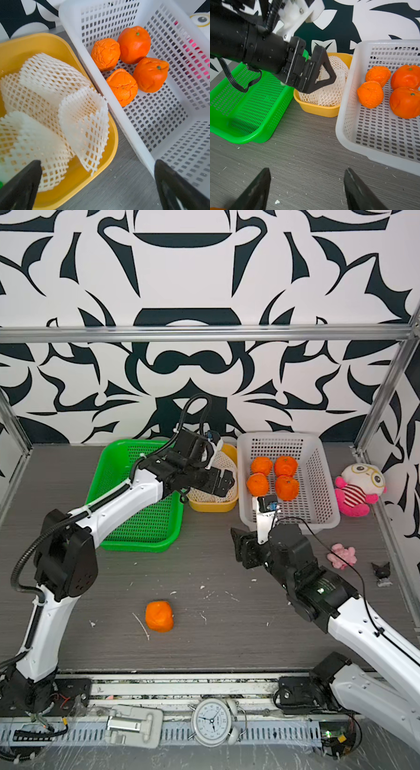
1. Q: lateral offset of the white basket located at (x=178, y=118) from the end effector's fingertips.
21.1 cm right, approximately.
2. What's the remaining forward stroke to the white basket located at (x=178, y=118)?
The white basket located at (x=178, y=118): 18.3 cm.
